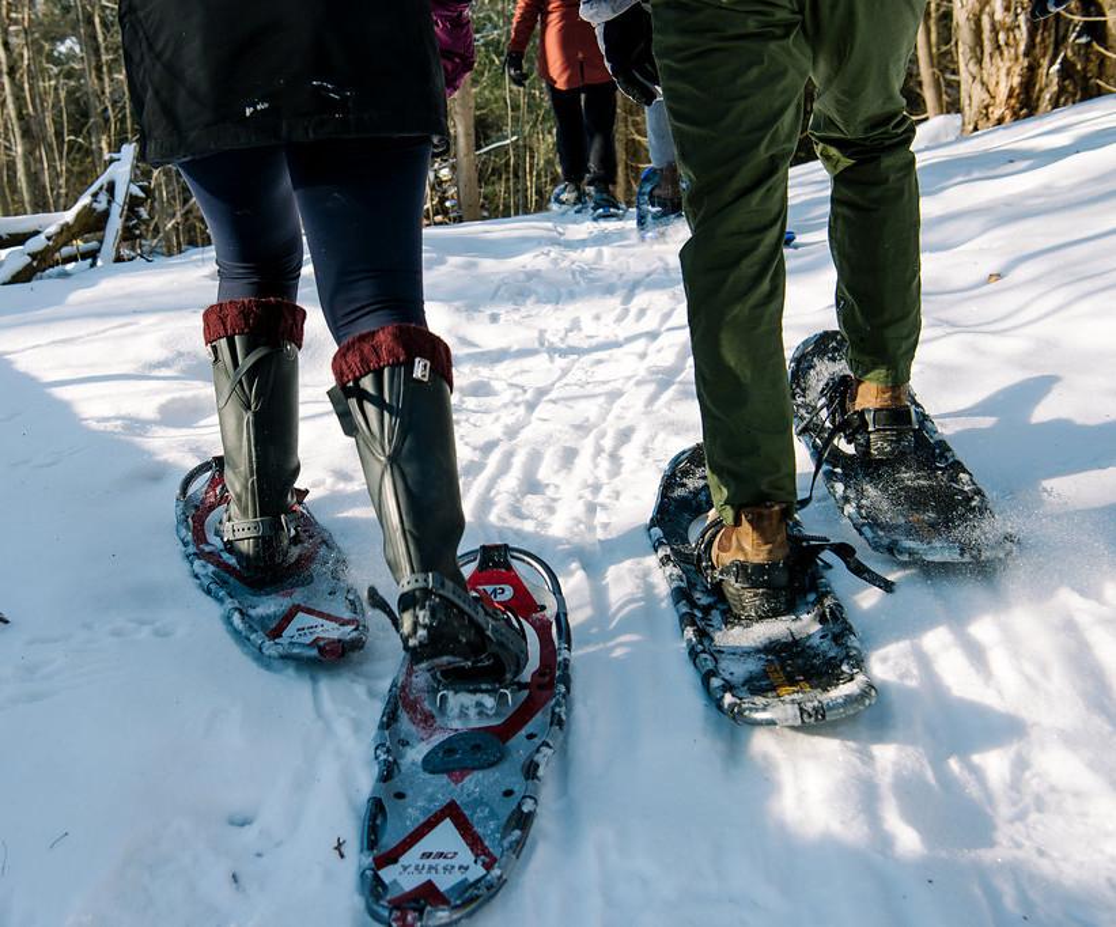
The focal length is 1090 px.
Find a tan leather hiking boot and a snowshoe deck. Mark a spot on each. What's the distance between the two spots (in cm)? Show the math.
Tan leather hiking boot: at (753, 563), depth: about 136.2 cm
Snowshoe deck: at (763, 649), depth: about 133.8 cm
Gap across the image: about 10.3 cm
Depth gap = 136.2 - 133.8 = 2.4 cm
Total distance = sqrt(gap across the image^2 + depth gap^2) = sqrt(10.3^2 + 2.4^2) = 10.6 cm
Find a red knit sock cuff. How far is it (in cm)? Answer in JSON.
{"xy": [392, 352], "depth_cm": 118.0}
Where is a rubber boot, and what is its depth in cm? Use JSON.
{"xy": [420, 502], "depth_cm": 116.2}
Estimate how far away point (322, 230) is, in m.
1.184
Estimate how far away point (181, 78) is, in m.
1.126
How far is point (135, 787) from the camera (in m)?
1.166
